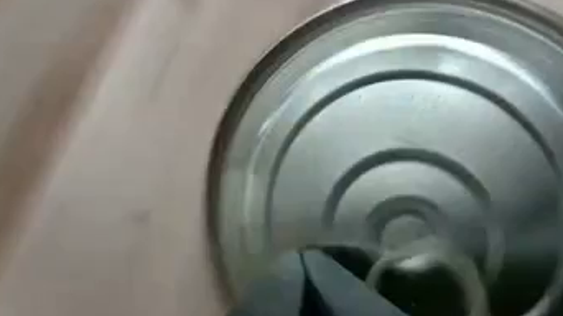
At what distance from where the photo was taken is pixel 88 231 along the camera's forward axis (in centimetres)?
14.2

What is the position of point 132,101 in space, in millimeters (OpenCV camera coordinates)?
(-45, -17, 160)

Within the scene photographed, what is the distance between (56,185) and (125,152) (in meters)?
0.02

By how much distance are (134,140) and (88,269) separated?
0.04 m

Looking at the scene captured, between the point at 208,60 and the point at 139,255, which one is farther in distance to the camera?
the point at 208,60

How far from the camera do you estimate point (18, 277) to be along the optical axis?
0.442 feet

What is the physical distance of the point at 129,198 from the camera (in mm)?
147

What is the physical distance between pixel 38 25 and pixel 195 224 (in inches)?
3.24

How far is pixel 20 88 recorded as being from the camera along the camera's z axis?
0.515ft

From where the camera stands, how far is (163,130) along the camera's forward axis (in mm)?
157

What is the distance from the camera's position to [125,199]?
0.483ft

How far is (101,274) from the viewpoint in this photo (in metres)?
0.14

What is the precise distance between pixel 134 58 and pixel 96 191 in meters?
0.04

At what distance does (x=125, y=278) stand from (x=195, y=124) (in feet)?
0.16

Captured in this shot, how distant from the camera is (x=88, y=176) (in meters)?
0.15

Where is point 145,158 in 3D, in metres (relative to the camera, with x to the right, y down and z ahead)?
(-0.039, 0.000, 0.153)

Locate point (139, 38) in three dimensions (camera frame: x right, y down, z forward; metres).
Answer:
(-0.045, -0.038, 0.170)

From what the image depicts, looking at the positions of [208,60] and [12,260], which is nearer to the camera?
[12,260]

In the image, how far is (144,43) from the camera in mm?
169

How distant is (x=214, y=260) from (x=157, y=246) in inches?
0.64
